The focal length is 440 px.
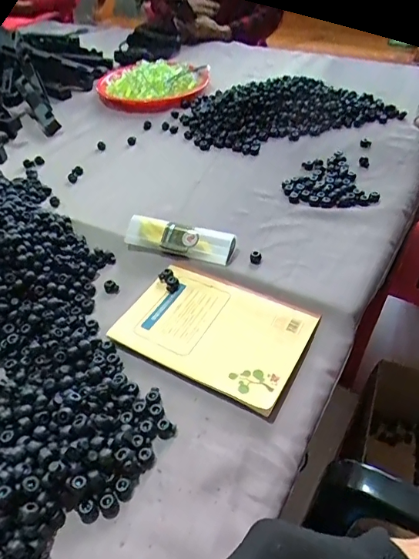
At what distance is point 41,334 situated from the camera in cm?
50.9

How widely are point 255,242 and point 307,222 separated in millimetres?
89

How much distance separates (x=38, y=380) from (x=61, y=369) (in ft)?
0.088

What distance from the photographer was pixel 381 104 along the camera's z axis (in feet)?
2.966

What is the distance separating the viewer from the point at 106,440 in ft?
1.317

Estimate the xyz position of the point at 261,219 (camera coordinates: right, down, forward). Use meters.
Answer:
(0.078, -0.091, 0.658)

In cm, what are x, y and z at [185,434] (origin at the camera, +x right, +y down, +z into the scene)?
(-2.4, 15.0, 42.4)

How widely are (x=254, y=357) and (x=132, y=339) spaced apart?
0.141m

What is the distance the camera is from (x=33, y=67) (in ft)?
3.595

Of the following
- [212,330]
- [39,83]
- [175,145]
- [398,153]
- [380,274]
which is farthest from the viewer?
[39,83]

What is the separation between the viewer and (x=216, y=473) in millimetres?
395

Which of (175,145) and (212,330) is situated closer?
(212,330)

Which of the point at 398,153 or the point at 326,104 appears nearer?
the point at 398,153

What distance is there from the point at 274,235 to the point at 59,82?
806 mm

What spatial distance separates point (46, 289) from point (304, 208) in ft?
1.273

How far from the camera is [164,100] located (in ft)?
3.272

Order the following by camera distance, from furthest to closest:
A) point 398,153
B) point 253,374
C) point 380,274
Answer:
point 398,153 > point 380,274 > point 253,374

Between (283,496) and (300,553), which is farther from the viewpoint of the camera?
(283,496)

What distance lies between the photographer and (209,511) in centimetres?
37.2

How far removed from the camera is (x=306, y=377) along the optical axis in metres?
0.461

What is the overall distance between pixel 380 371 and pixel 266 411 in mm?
522

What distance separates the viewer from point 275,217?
25.98 inches

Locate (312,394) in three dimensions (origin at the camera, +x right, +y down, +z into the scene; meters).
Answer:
(0.106, 0.119, 0.450)
